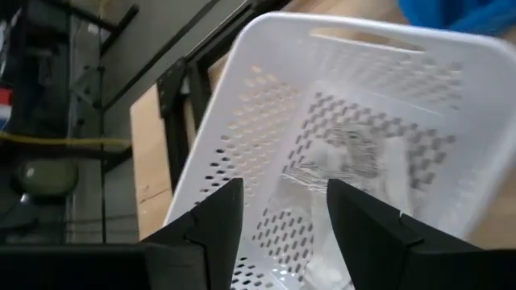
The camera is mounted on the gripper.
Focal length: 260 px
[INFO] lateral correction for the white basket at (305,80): right
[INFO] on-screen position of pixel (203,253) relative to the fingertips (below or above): below
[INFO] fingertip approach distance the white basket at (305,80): 126 millimetres
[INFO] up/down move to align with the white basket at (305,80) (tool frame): up by 33 millimetres
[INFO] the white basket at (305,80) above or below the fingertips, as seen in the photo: above
